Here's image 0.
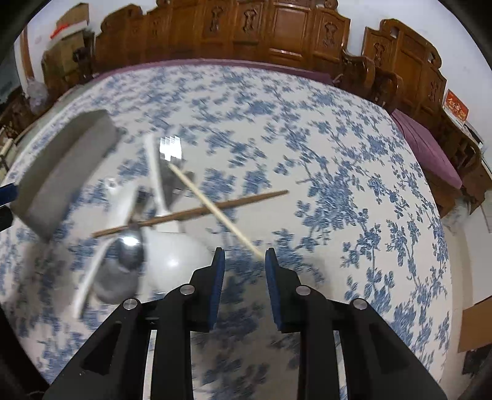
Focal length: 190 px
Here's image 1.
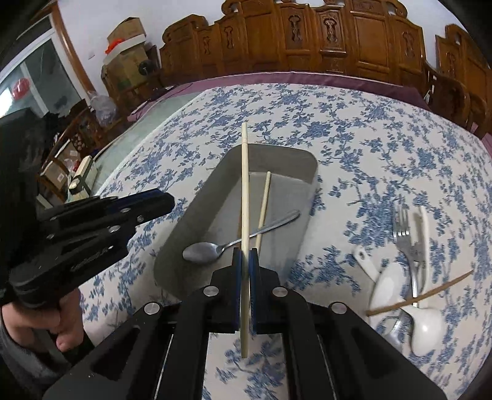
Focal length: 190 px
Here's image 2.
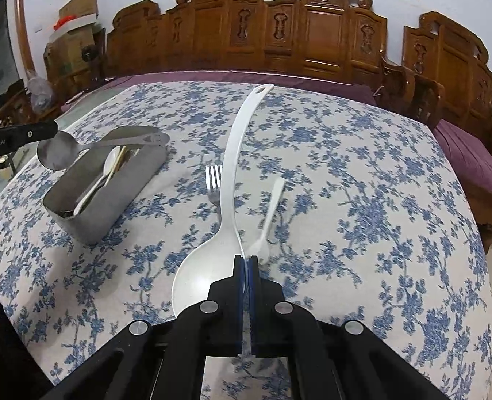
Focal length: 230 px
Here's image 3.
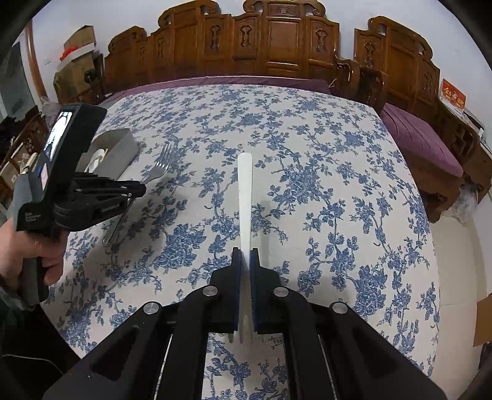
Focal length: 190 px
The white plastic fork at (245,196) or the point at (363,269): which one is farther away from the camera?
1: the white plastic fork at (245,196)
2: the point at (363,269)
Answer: 2: the point at (363,269)
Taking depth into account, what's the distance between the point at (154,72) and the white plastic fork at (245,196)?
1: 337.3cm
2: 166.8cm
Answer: 2: 166.8cm
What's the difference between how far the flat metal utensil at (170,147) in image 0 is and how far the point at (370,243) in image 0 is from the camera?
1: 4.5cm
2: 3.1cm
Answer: 1: 4.5cm
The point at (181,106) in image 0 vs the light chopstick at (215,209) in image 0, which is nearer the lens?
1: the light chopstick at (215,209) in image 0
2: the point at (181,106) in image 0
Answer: 1: the light chopstick at (215,209) in image 0
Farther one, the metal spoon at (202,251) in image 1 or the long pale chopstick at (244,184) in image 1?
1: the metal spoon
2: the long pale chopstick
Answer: 1: the metal spoon
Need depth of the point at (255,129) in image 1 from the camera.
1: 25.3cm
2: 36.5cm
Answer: 2: 36.5cm
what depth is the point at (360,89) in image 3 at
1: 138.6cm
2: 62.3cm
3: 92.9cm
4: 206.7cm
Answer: 2: 62.3cm
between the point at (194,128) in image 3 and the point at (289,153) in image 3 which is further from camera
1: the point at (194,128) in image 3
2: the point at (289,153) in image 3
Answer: 1: the point at (194,128) in image 3
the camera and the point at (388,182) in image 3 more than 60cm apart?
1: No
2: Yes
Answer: 1: No
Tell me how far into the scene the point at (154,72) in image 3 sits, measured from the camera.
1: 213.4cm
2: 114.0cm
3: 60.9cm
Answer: 2: 114.0cm
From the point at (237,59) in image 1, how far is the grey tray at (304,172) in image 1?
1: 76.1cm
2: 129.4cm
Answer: 2: 129.4cm
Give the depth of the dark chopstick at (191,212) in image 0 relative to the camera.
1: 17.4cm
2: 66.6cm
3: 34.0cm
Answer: 1: 17.4cm
